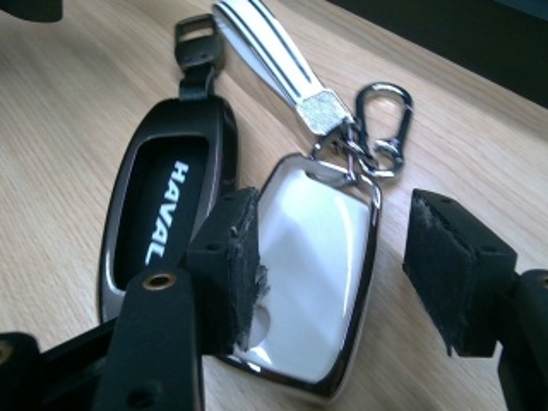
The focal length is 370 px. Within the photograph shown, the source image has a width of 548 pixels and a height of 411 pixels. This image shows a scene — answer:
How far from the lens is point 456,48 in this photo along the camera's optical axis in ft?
0.458

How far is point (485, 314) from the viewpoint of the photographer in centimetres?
6.6

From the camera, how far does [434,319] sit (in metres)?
0.078

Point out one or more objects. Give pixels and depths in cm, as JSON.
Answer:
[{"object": "black HAVAL fob", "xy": [158, 223], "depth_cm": 11.8}, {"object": "carabiner", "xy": [386, 110], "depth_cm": 13.9}]

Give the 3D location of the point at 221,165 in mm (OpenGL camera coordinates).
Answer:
(-16, 13, -121)

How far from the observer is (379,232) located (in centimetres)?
11.4

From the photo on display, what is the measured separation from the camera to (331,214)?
110mm

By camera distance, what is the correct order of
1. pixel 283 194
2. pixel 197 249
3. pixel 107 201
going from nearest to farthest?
pixel 197 249
pixel 283 194
pixel 107 201

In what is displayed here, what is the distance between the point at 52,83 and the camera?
0.185 metres

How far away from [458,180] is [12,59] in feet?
0.726

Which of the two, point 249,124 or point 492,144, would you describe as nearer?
point 492,144

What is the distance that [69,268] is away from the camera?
0.130m

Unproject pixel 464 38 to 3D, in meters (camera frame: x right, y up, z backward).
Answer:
(0.072, 0.063, -0.134)

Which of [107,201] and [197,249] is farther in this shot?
[107,201]

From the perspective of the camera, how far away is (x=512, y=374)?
0.195 ft

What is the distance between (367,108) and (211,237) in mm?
94

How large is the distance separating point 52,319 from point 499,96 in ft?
0.564

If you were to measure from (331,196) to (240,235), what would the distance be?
0.146 feet
